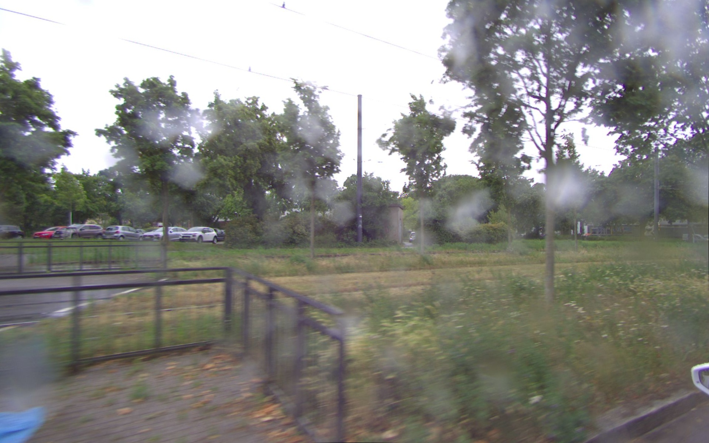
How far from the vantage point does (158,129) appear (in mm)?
20502

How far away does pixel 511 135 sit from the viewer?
555 cm

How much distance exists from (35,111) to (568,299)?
2457 centimetres

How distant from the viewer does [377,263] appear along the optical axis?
44.5 ft

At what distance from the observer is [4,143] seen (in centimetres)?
1753

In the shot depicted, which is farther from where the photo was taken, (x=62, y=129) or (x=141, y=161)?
(x=62, y=129)

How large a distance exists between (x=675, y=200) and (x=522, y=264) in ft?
168

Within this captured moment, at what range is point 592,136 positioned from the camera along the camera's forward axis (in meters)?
5.21

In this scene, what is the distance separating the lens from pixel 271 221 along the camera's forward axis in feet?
83.6

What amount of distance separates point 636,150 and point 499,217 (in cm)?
2914

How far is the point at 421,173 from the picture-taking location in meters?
16.8

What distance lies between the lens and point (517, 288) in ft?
21.3

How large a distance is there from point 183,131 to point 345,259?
14.9 m

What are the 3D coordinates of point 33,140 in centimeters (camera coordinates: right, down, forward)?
(-1555, -388, 1747)

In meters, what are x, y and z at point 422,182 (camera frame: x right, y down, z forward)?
(3.04, -1.89, 16.96)

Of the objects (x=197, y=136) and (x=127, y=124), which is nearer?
(x=127, y=124)

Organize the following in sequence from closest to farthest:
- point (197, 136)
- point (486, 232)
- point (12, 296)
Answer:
point (12, 296) < point (197, 136) < point (486, 232)

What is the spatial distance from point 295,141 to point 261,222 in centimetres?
1167

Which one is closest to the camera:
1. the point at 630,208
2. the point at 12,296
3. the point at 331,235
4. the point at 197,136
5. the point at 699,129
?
the point at 699,129

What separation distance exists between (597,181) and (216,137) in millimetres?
51723

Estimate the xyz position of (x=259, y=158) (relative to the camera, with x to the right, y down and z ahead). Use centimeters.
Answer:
(-666, -430, 2471)

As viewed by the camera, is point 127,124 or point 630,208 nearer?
point 127,124

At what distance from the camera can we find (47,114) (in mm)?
19745
